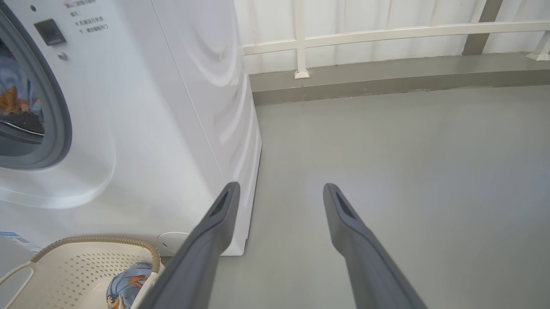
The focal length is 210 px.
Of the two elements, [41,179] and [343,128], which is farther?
[343,128]

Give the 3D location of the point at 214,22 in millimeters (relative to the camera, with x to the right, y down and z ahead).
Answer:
(-98, -217, 348)

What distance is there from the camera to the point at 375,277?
0.200 ft

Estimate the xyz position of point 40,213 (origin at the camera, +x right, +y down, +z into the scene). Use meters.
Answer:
(-0.426, 0.111, 0.367)

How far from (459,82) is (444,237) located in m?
0.79

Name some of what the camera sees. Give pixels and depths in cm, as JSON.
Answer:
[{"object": "white railing", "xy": [386, 32], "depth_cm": 89.4}]

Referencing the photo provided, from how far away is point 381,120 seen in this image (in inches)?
31.35

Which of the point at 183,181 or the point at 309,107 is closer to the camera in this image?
the point at 183,181

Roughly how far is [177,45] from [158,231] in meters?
0.32

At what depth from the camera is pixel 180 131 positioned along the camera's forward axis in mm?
241

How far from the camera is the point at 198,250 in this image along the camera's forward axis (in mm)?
65

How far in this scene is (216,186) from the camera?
12.93 inches

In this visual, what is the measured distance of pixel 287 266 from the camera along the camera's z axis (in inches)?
17.09

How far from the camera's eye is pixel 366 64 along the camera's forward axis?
106.1cm

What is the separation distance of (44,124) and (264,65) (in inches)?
36.56

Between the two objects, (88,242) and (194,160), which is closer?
(194,160)

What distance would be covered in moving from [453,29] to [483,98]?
31.7 cm

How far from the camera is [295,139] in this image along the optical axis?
777mm
